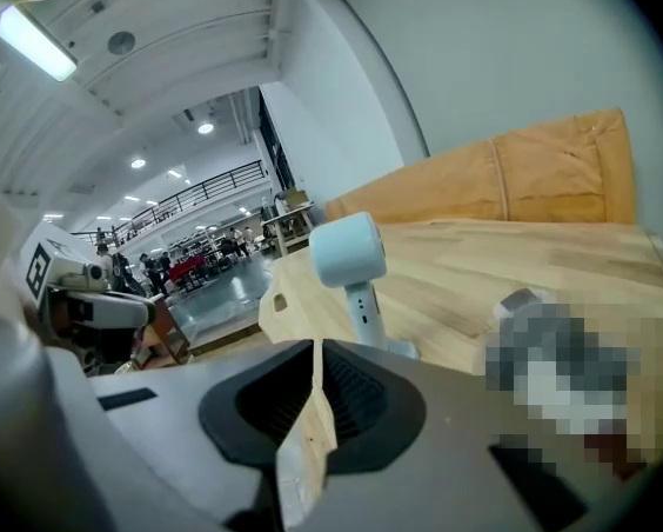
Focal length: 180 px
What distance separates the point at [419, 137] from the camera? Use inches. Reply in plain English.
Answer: The estimated depth of the point at [419, 137] from the camera is 30.5 inches.
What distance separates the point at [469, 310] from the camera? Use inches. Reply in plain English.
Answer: The estimated depth of the point at [469, 310] from the camera is 8.8 inches.
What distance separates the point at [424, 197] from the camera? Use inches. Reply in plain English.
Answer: The estimated depth of the point at [424, 197] from the camera is 28.4 inches.
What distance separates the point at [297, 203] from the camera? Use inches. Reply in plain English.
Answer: The estimated depth of the point at [297, 203] from the camera is 82.2 inches.
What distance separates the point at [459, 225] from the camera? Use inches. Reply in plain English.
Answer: The estimated depth of the point at [459, 225] from the camera is 21.8 inches.
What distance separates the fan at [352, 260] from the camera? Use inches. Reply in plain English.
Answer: The estimated depth of the fan at [352, 260] from the camera is 5.2 inches.
